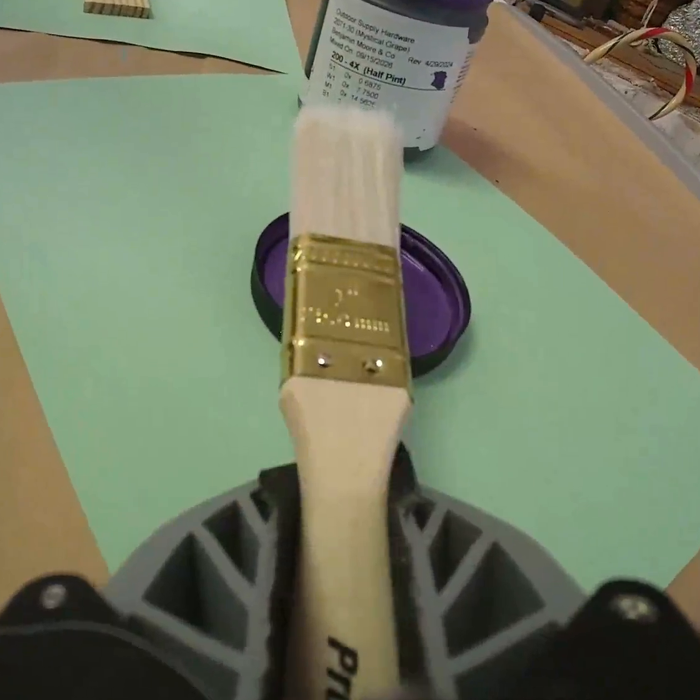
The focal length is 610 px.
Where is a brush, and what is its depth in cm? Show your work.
Pixel: (345, 342)
Endpoints: (288, 428), (402, 427)
Apparent size = sqrt((402 - 288)**2 + (428 - 427)**2) = 114 px
Real size ~ 2.3 cm
Depth = focal length * real size / apparent size = 610 * 2.3 / 114 = 12.3 cm
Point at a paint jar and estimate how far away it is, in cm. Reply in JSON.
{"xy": [400, 23], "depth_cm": 23.4}
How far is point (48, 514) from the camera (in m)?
0.126
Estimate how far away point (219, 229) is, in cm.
21.1
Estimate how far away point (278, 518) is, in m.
0.099
